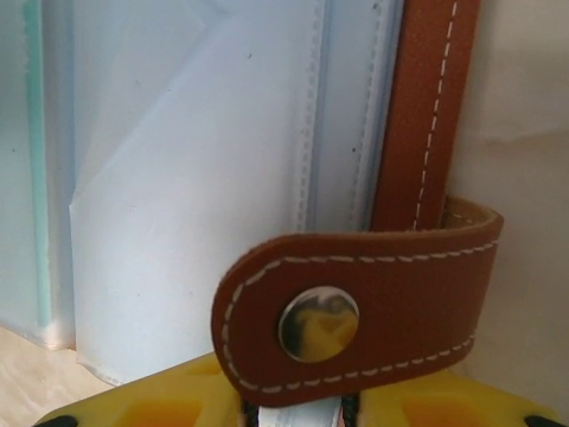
Guess how far the credit card at pixel (34,138) is from the lens. In inches, please. Tell me briefly.

Around 4 in.

Need the closer of the spot at (385,253) and the spot at (62,351) to the camera. Answer in a sentence.

Pretty sure it's the spot at (385,253).

The spot at (490,195) is how far from the camera? In inches, please. Tell me briefly.

Roughly 3 in.

Camera distance of the spot at (11,51)? In inches, please. Tell me briefly.

4 in, roughly.

How far away does the spot at (1,23) sit from the point where this was shot? In inches, please. Answer in a sentence.

It's roughly 4 in from the lens.

Range to the spot at (8,369)? In inches, please. Answer in a sentence.

The spot at (8,369) sits about 6 in away.

